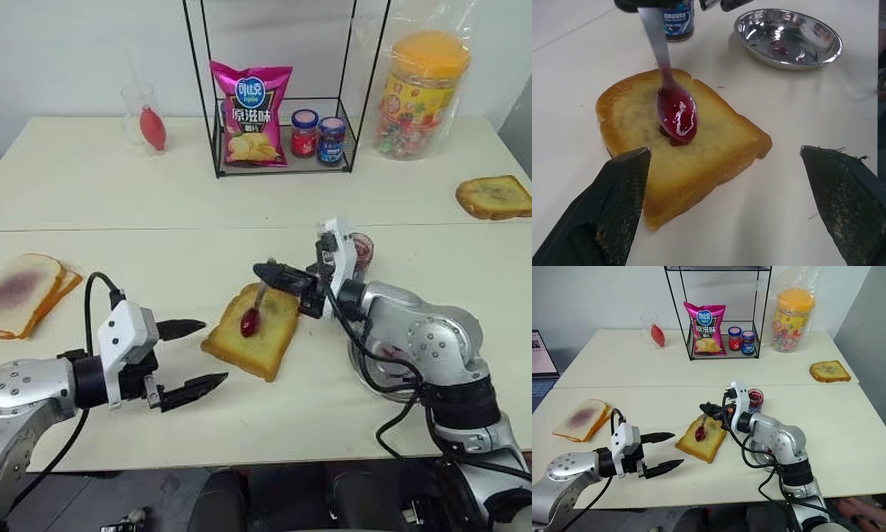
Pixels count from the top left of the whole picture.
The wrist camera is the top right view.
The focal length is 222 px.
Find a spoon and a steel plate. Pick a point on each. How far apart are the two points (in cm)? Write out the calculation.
Spoon: at (668, 89), depth ≈ 15.4 cm
Steel plate: at (789, 39), depth ≈ 31.1 cm
Offset in the image plane ≈ 17.7 cm
Depth offset = 31.1 - 15.4 = 15.7 cm
Distance = sqrt(offset in the image plane^2 + depth offset^2) = sqrt(17.7^2 + 15.7^2) = 23.7 cm
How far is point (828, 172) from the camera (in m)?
0.080
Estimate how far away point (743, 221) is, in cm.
15.8
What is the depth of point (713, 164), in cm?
16.1
